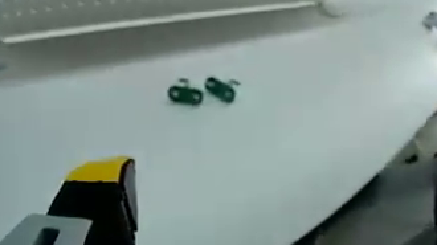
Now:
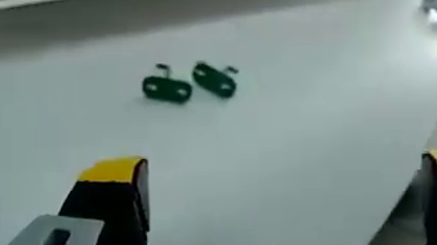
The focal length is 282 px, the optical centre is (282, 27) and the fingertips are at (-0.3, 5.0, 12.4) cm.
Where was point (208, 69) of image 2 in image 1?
[216, 81]
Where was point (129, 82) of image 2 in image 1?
[155, 91]
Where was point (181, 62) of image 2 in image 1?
[196, 76]
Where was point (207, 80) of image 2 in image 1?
[215, 89]
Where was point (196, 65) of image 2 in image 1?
[207, 78]
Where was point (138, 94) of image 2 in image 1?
[163, 98]
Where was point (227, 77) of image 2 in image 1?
[230, 88]
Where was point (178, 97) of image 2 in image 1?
[193, 101]
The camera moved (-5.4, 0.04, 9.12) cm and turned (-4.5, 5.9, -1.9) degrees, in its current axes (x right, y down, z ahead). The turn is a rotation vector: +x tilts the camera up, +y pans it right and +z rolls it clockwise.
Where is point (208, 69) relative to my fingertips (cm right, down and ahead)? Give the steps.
Same point in image 1: (216, 81)
Lens distortion: small
With the camera's turn undone = (216, 81) rotated by (4.5, -5.9, 1.9) degrees = (184, 57)
Parallax in x = 184 - 208 = -24 px
Pixels from centre = 184 - 282 = -98 px
Depth = (focal length * move right - pixels from centre * move ahead) / parallax = (282 * (-5.4) - (-98) * 9.12) / (-24) = (-1522.8 - (-893.76)) / (-24) = -629.04 / (-24) = 26.2 cm
Right of the camera ≈ -7.1 cm
Down from the camera ≈ 4.0 cm
Offset = (right, down, depth) - fingertips = (-7.1, 4.0, 26.2) - (-0.3, 5.0, 12.4) = (-6.8, -1.0, 13.8) cm
Is that point where the fingertips would close? no
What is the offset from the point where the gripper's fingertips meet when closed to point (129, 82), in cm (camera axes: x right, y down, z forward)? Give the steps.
Same point in image 1: (155, 91)
Lens distortion: significant, but it mostly cancels in the depth
With the camera's turn undone = (155, 91) rotated by (4.5, -5.9, 1.9) degrees = (119, 66)
Parallax in y = 66 - 82 = -16 px
Pixels from centre = 66 - 27 = 39 px
Depth = (focal length * move down - pixels from centre * move ahead) / parallax = (282 * 0.04 - 39 * 9.12) / (-16) = (11.28 - 355.68) / (-16) = -344.4 / (-16) = 21.5 cm
Right of the camera ≈ -13.2 cm
Down from the camera ≈ 4.8 cm
Offset = (right, down, depth) - fingertips = (-13.2, 4.8, 21.5) - (-0.3, 5.0, 12.4) = (-12.9, -0.2, 9.1) cm
Is that point where the fingertips would close? no
